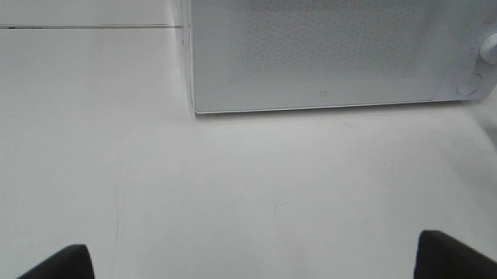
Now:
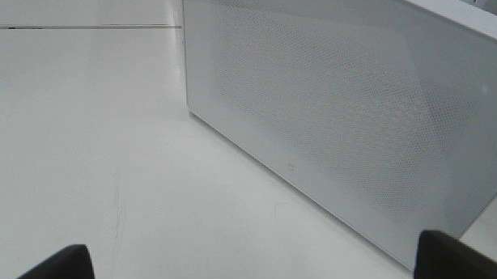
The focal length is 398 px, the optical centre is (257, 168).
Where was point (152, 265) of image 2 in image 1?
[152, 265]
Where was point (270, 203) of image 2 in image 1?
[270, 203]
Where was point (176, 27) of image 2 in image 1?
[176, 26]
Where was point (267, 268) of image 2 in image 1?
[267, 267]
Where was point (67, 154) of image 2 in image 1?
[67, 155]
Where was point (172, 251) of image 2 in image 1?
[172, 251]
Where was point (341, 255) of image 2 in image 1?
[341, 255]
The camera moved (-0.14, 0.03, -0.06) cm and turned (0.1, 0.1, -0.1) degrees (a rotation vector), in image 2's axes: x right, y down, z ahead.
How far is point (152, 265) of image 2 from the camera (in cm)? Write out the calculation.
In image 1: (152, 265)
Lens distortion: small
Corrected for the turn = (152, 265) rotated by (-0.1, -0.1, 0.1) degrees = (151, 266)
Shift in x = 151 − 152 = -1 px, too small to triangulate
Estimated depth ≈ 39.6 cm
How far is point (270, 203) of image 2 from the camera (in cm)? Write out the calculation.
In image 1: (270, 203)
Lens distortion: small
Corrected for the turn = (270, 203) rotated by (-0.1, -0.1, 0.1) degrees = (269, 204)
Shift in x = 269 − 270 = -1 px, too small to triangulate
Estimated depth ≈ 45.8 cm
